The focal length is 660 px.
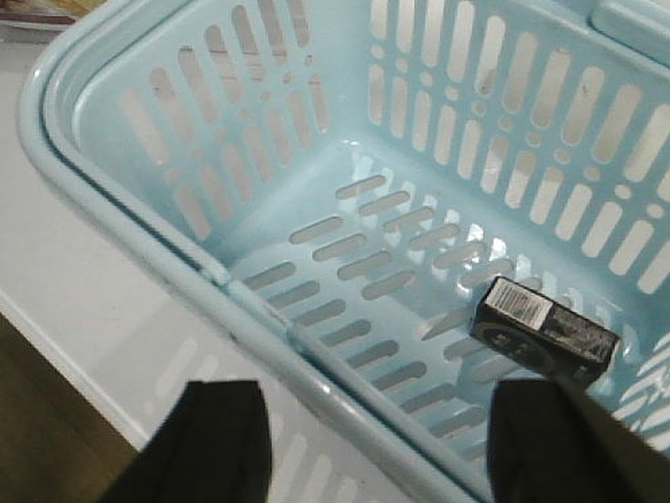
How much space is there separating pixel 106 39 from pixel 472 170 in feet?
0.76

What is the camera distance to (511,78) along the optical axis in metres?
0.35

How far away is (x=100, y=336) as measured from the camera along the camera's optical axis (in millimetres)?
434

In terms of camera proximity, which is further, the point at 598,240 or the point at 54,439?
the point at 54,439

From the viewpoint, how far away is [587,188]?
37.9cm

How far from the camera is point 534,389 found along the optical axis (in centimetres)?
10.8

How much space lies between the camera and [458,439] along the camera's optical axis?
376 millimetres

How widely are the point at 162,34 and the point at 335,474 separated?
9.91 inches

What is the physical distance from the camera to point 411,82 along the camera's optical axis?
1.352 ft

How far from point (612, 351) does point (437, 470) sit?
18.3cm

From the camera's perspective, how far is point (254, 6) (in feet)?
1.16

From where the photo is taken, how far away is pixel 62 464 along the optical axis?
1.21 metres

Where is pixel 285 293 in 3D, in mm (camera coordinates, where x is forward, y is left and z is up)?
(431, 32, -27)

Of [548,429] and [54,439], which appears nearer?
[548,429]

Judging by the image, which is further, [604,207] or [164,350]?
[164,350]

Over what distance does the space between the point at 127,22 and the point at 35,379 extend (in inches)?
45.10

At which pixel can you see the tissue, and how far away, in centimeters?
[544, 332], 35.0 centimeters

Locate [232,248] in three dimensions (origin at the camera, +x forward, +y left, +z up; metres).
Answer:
(0.447, 0.069, 0.002)

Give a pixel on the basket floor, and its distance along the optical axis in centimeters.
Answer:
[341, 279], 43.3 centimeters
